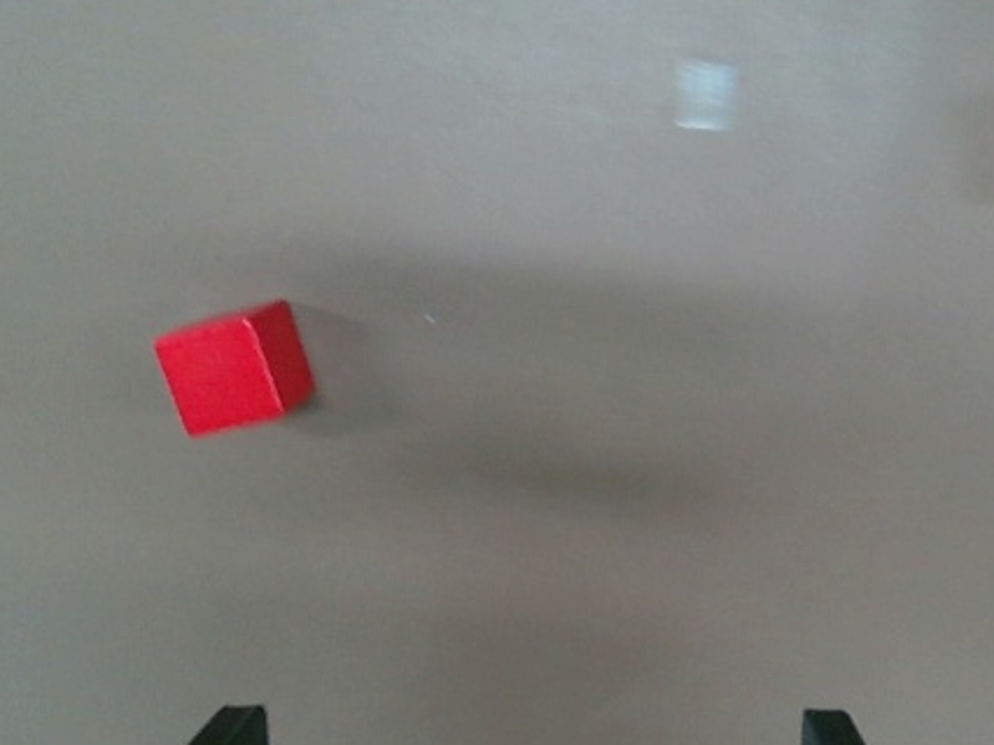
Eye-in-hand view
For someone standing behind the camera and looking the same way, is the red block near column 232, row 367 to their right or left? -> left
From the camera's own point of view, is the red block near column 232, row 367 toward its right or left? -> left
